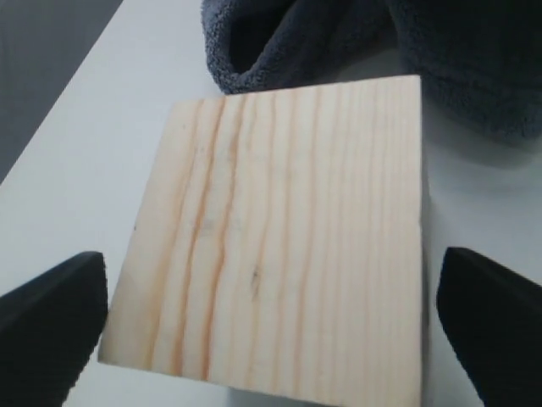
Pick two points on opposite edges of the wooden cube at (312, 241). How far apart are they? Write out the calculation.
Real size ≈ 7.7 cm
Edge pixels: (130, 241), (421, 241)
Apparent size = 421 − 130 = 291 px
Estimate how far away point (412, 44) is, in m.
0.17
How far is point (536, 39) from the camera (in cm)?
15.5
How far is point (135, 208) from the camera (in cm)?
24.1
